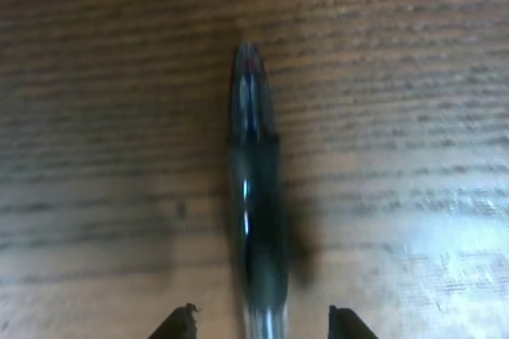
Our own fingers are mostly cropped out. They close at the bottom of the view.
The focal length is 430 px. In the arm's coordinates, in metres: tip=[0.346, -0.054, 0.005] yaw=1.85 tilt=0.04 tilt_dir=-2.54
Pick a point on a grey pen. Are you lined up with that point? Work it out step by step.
Grey pen: at (259, 224)
Spot straight below the gripper: (265, 304)
Offset right in the image ≈ -0.001 m
Offset up in the image ≈ 0.021 m
Image right, in the arm's axes = (cos(yaw), sin(yaw)) = (cos(1.85), sin(1.85)) = (-0.276, 0.961)
Image up, in the arm's axes = (-sin(yaw), cos(yaw)) = (-0.961, -0.276)
Move = offset right * image right + offset up * image up = -0.001 * (-0.276, 0.961) + 0.021 * (-0.961, -0.276) = (-0.020, -0.007) m
Goal = tip + move = (0.346, -0.054) + (-0.020, -0.007) = (0.326, -0.061) m
Distance to move = sqrt((-0.020)^2 + (-0.007)^2) = 0.021 m
Lined up (within 0.02 m)? 0.021 >= 0.02, so no
